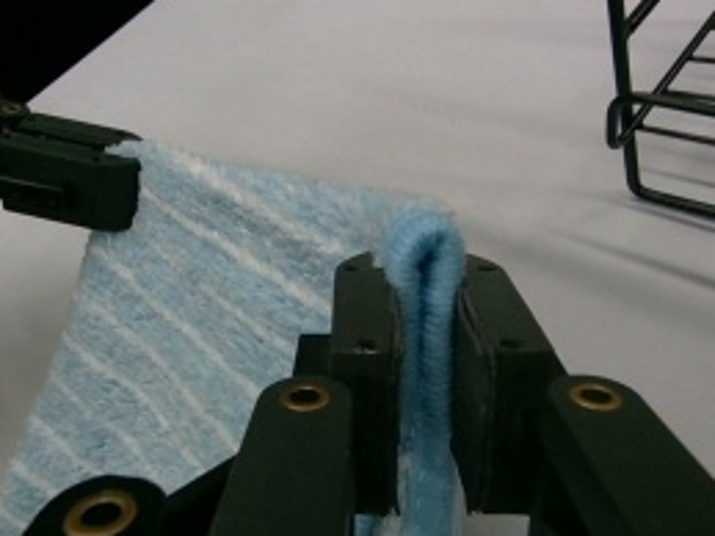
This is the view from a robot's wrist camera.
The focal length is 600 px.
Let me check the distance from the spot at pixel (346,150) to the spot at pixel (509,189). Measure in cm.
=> 9.1cm.
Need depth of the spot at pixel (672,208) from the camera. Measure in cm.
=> 20.6cm.
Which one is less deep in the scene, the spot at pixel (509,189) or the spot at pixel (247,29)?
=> The spot at pixel (509,189).
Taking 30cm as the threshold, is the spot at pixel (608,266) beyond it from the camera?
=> No.
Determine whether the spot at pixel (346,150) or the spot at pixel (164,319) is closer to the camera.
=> The spot at pixel (164,319).
